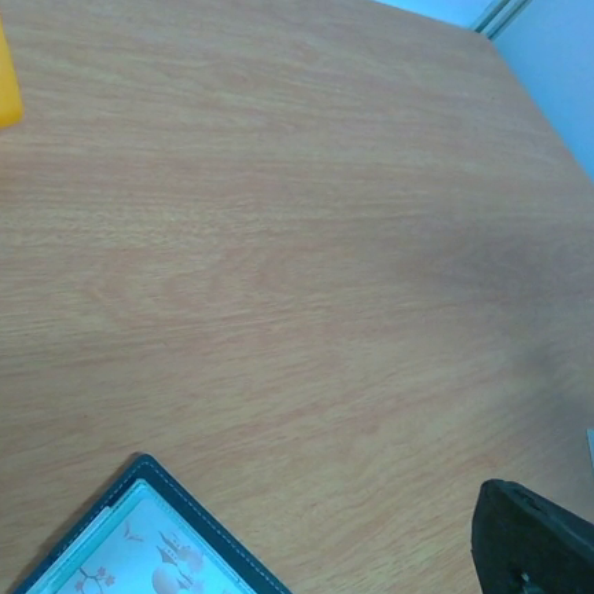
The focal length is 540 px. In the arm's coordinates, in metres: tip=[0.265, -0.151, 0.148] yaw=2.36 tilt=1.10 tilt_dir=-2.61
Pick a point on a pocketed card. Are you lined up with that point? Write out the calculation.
Pocketed card: at (147, 578)
Where the gripper would land, going straight down: (60, 592)
Gap right in the picture ≈ 0.033 m
Gap up in the picture ≈ 0.008 m
Picture right, in the arm's axes = (cos(yaw), sin(yaw)) = (cos(2.36), sin(2.36)) = (-0.710, 0.704)
Picture up, in the arm's axes = (-sin(yaw), cos(yaw)) = (-0.704, -0.710)
Move = gap right * picture right + gap up * picture up = 0.033 * (-0.710, 0.704) + 0.008 * (-0.704, -0.710) = (-0.029, 0.018) m
Goal = tip + move = (0.265, -0.151) + (-0.029, 0.018) = (0.236, -0.133) m
Length of the move = sqrt((-0.029)^2 + 0.018^2) = 0.034 m
Lined up (within 0.02 m)? 0.034 >= 0.02, so no
